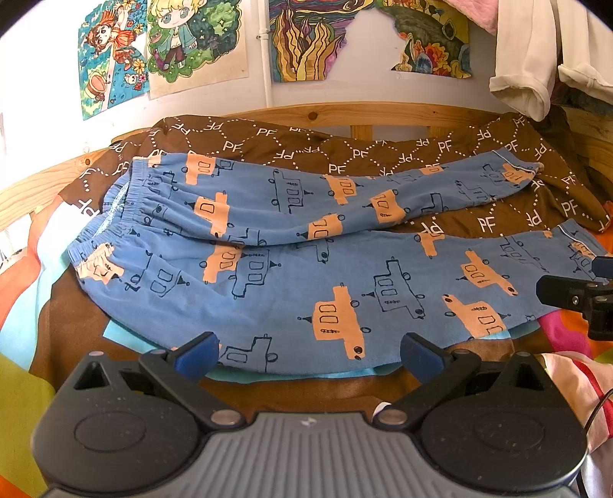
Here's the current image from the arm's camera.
**Quick one: how much further out is the spot at x=82, y=163 than the spot at x=283, y=382?
Options: 293 millimetres | 200 millimetres**
200 millimetres

**Between the spot at x=290, y=137 and the spot at x=283, y=382, how far is it?
Options: 471 millimetres | 296 millimetres**
471 millimetres

**Which would the camera see as farther away: the spot at x=290, y=137 or the spot at x=355, y=223?
Options: the spot at x=355, y=223 | the spot at x=290, y=137**
the spot at x=290, y=137

**Checking: how far is the spot at x=355, y=223 from the spot at x=82, y=163?
Options: 310 millimetres | 520 millimetres**
520 millimetres

**I'd like the distance from the camera to the spot at x=394, y=388.
Options: 122 millimetres | 187 millimetres | 286 millimetres | 80 millimetres**
187 millimetres

**What is the depth value of the spot at x=446, y=334?
Options: 191 millimetres | 88 millimetres**
191 millimetres

